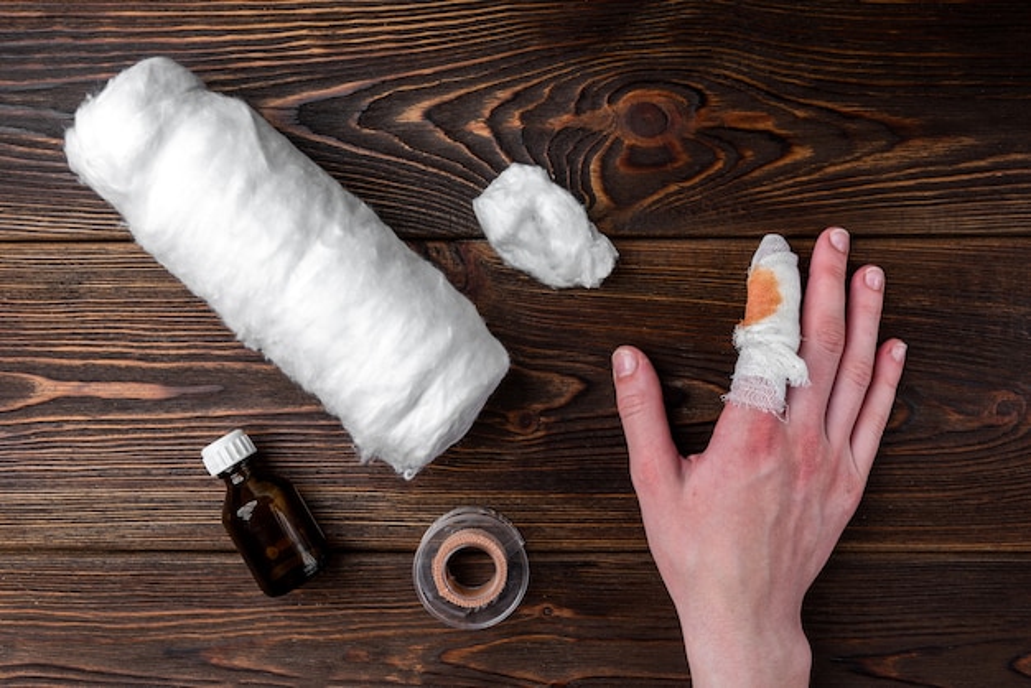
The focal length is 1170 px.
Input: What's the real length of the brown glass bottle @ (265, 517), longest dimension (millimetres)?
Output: 71 mm.
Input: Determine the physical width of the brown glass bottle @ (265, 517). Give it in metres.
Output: 0.035 m.
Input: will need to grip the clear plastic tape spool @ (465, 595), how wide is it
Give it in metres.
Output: 0.051 m.
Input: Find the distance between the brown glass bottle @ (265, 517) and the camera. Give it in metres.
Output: 0.504 m.
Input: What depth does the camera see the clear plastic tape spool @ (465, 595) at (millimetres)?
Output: 509 mm.
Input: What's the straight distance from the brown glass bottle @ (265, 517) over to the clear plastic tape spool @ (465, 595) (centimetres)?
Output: 9.3 cm.
